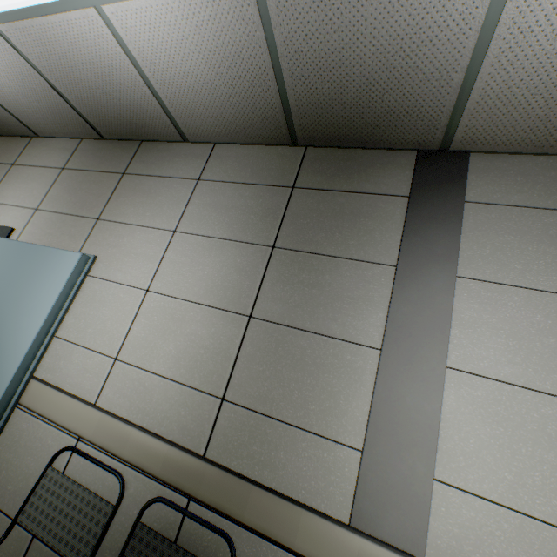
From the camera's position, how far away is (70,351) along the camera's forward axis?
6.37 ft

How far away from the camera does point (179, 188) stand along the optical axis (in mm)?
2281

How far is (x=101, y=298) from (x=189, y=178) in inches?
45.2

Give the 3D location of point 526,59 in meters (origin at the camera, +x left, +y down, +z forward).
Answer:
(-1.11, -0.98, 1.24)

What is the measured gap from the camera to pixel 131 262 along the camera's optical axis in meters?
2.11

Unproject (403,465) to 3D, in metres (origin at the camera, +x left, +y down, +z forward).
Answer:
(-0.55, 0.83, 1.24)

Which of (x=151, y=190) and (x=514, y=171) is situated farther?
(x=151, y=190)

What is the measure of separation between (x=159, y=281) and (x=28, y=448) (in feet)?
4.23

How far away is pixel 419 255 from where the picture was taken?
1564mm

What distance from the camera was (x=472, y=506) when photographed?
1154mm

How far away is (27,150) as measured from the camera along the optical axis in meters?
3.09

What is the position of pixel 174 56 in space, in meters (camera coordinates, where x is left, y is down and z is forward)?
(0.65, -1.38, 1.73)

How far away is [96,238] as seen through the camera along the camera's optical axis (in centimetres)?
230

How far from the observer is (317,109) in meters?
1.78

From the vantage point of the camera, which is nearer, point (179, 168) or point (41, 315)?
point (41, 315)

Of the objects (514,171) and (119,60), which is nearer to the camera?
(514,171)

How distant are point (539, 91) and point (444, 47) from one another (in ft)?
1.70

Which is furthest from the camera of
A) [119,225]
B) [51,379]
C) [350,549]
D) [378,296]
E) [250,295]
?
[119,225]

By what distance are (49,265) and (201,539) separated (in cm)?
199

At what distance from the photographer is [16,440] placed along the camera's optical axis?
1.78 meters

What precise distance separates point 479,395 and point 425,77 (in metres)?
1.59

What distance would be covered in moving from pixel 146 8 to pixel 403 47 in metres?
1.38

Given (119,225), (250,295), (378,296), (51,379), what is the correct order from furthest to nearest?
(119,225) > (51,379) > (250,295) > (378,296)
